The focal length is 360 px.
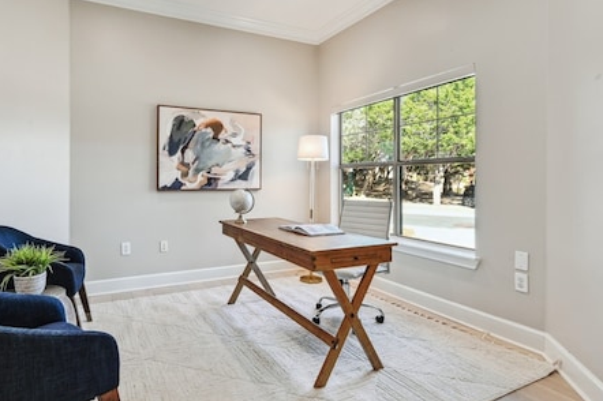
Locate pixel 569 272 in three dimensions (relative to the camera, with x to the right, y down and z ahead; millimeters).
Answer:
(1524, 403, 2363)

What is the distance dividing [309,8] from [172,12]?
1435mm

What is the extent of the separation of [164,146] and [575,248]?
10.9ft

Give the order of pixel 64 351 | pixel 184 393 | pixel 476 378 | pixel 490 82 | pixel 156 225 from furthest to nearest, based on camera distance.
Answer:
pixel 156 225 → pixel 490 82 → pixel 476 378 → pixel 184 393 → pixel 64 351

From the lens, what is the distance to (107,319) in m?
2.76

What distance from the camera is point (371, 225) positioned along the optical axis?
301 cm

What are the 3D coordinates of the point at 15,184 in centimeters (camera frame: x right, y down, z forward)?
(-226, -12, 255)

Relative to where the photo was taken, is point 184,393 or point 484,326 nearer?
point 184,393

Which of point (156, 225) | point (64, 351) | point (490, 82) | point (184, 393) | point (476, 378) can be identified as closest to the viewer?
point (64, 351)

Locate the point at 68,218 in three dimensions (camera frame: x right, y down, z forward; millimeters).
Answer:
(-2153, 170, 3075)

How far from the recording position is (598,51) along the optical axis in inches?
80.8

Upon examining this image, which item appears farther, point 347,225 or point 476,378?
point 347,225

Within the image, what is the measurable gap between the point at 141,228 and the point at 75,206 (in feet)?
2.12

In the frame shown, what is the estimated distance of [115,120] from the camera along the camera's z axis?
3297 millimetres

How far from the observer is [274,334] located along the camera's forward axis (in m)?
2.67

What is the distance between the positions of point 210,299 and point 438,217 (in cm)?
218

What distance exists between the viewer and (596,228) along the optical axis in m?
2.12

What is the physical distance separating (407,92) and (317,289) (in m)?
2.10

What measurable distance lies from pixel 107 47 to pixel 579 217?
12.8ft

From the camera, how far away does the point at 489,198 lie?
2884 millimetres

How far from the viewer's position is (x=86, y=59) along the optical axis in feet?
10.2

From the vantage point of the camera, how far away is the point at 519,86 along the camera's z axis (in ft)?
8.70

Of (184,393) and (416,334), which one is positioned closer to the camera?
(184,393)
